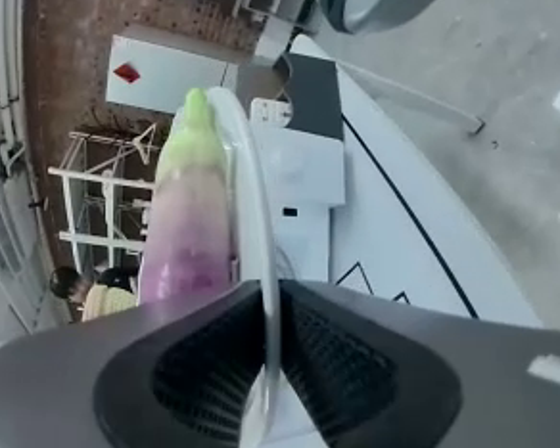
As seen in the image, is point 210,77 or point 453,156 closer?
point 453,156

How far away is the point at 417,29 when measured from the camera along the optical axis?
3.720 ft

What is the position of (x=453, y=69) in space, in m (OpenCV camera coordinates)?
(0.742, -0.604, 0.992)

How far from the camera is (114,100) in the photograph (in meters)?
1.79

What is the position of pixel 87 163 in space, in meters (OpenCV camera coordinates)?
(-1.945, -0.519, 2.561)

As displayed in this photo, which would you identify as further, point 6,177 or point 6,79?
point 6,177

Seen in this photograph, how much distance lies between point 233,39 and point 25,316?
4.04m

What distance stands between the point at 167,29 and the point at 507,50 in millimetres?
2364

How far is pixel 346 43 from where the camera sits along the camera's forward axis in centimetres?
167.1

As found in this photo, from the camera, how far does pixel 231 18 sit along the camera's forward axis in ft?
6.58

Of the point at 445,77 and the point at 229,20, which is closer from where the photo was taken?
the point at 445,77

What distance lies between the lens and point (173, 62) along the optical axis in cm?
171.0

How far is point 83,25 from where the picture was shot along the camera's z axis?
1.70 meters

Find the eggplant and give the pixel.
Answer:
(179, 224)

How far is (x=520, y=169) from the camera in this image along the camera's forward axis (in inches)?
31.50

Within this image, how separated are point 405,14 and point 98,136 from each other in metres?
3.03

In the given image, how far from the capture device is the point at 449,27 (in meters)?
0.97

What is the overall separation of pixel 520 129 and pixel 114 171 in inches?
109.97
